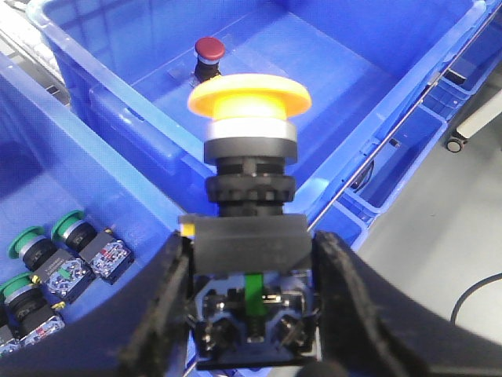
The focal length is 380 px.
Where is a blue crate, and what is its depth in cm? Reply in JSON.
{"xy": [124, 51], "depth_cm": 48.0}
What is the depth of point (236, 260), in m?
0.109
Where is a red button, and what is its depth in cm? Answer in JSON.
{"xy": [209, 47], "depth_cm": 49.5}
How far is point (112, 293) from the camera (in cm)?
38.3
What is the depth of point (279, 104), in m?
0.120
